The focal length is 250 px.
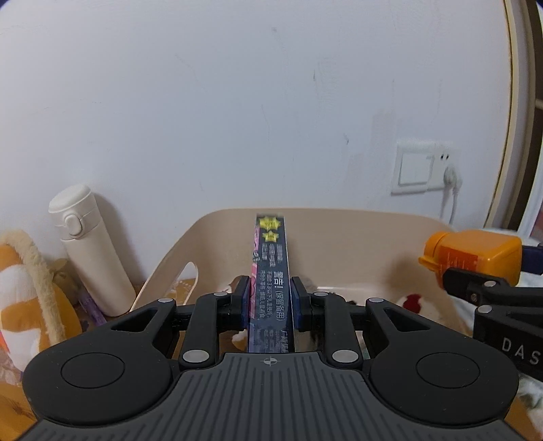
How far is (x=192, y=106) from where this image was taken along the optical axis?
25.5 cm

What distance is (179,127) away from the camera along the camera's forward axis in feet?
0.87

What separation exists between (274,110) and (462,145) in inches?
14.73

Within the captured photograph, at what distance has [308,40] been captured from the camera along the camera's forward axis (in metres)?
0.24

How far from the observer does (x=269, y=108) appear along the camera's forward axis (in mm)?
277

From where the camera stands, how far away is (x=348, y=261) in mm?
303

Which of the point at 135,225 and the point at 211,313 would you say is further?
the point at 135,225

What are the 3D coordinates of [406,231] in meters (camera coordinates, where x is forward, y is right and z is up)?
(0.266, 0.158, -0.010)

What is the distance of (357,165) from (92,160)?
35.6 centimetres

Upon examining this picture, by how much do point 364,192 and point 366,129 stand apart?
3.85 inches

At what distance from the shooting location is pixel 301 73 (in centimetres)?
26.3

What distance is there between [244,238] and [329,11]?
0.31 meters

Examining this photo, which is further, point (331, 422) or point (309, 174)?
point (309, 174)

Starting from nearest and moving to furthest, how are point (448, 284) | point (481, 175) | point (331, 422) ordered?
point (331, 422)
point (448, 284)
point (481, 175)

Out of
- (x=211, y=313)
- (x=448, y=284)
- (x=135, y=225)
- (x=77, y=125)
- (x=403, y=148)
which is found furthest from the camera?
(x=403, y=148)

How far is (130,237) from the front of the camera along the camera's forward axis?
31.5 centimetres

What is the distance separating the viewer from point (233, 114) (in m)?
0.27

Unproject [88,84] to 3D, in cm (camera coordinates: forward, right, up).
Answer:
(20.5, -21.4, 16.2)

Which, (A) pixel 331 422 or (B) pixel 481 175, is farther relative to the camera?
(B) pixel 481 175

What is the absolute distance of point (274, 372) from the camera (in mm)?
55

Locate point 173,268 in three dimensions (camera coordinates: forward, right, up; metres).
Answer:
(0.228, -0.093, -0.044)

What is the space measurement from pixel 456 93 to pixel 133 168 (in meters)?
0.52

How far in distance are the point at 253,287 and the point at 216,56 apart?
0.24 m
